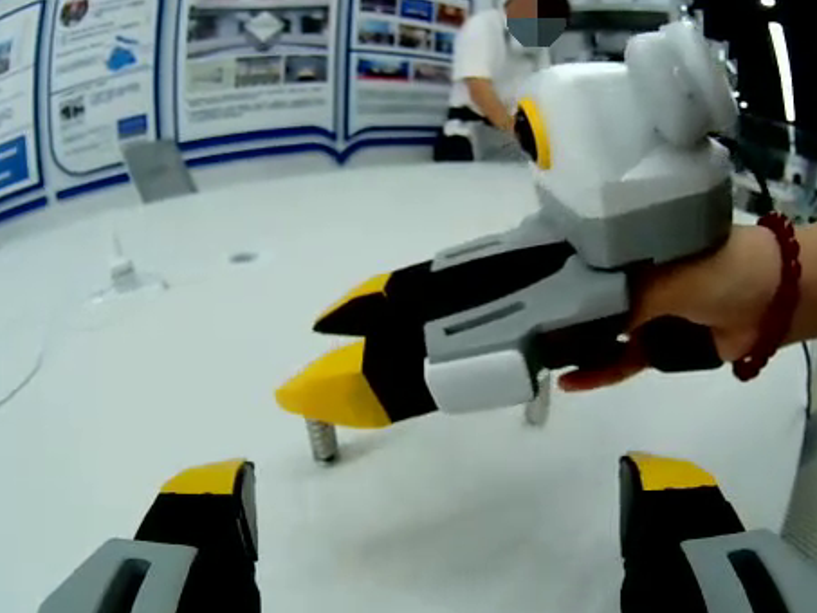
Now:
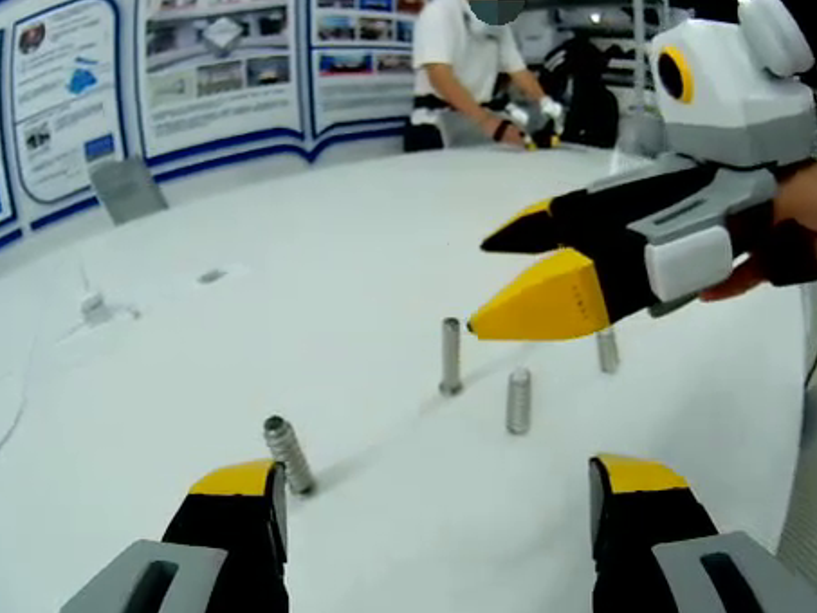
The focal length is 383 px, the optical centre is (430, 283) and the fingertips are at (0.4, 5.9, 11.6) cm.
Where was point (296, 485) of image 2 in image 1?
[321, 452]
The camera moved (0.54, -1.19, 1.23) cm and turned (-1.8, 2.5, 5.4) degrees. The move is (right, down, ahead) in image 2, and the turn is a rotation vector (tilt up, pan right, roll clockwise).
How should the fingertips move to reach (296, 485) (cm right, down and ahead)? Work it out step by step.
In image 1: (321, 452)
Lens distortion: too large to triangulate
Depth ≈ 18.4 cm
Right of the camera ≈ -7.5 cm
Down from the camera ≈ 11.4 cm
From the fingertips = (right, down, depth) - fingertips = (-7.5, 11.4, 18.4) - (0.4, 5.9, 11.6) = (-7.9, 5.5, 6.8) cm
Between the fingers? no
